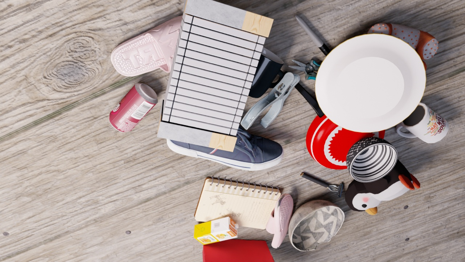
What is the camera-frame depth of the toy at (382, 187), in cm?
94.4
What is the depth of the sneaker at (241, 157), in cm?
80.5
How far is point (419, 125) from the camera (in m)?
0.839
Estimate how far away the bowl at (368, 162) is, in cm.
83.6
